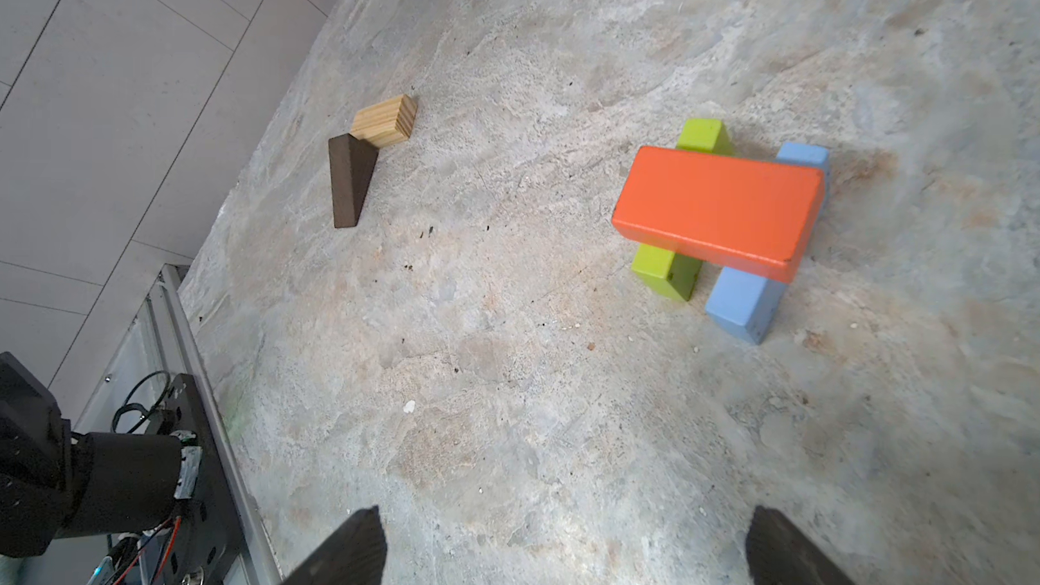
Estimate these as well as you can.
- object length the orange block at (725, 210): 0.060 m
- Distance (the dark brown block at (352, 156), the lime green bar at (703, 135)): 0.270 m
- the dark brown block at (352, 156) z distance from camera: 0.325 m
